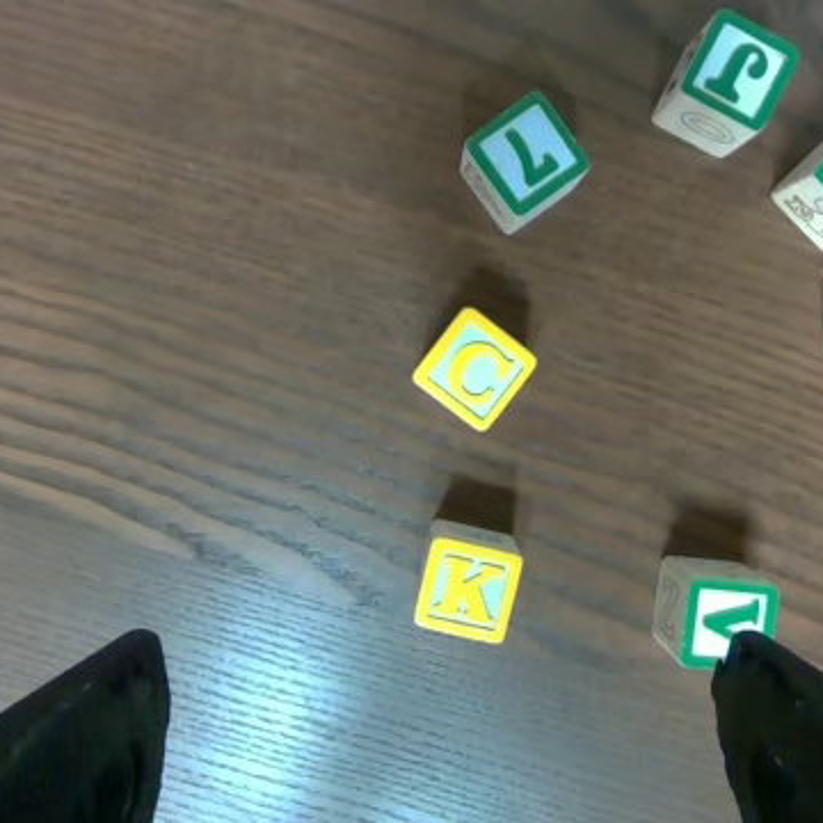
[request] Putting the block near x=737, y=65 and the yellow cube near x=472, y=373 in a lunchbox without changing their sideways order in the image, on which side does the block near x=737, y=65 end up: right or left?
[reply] right
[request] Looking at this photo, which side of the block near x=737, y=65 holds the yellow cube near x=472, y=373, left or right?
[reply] left
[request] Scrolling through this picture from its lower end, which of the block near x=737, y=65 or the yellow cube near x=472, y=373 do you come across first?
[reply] the yellow cube
